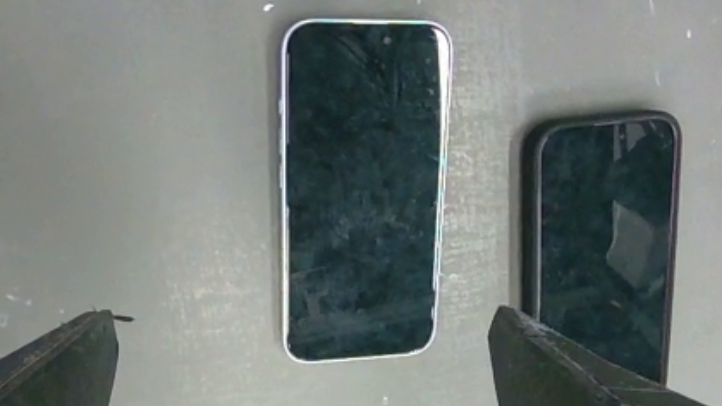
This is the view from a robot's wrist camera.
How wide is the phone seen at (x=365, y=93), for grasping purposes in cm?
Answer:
7.0
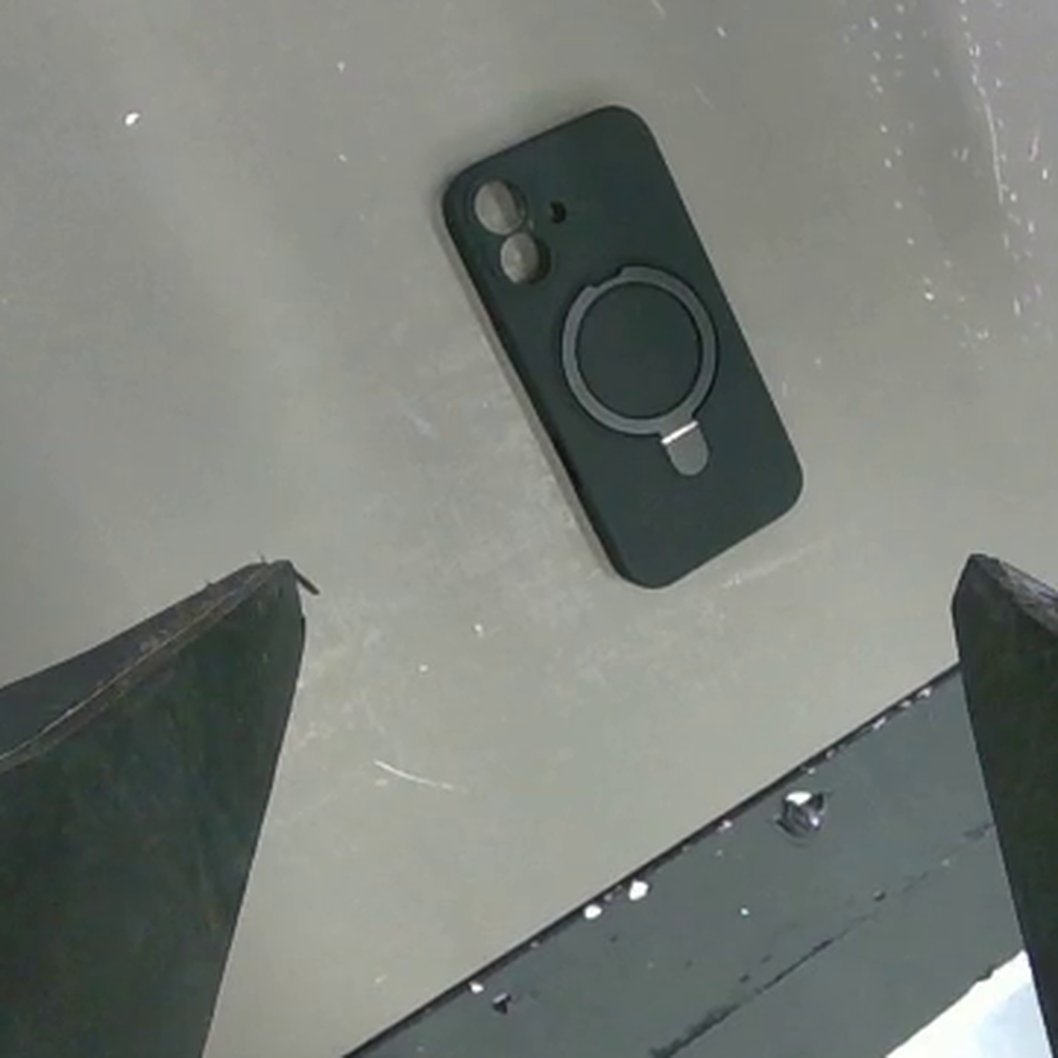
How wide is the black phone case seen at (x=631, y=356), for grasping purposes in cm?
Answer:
7.5
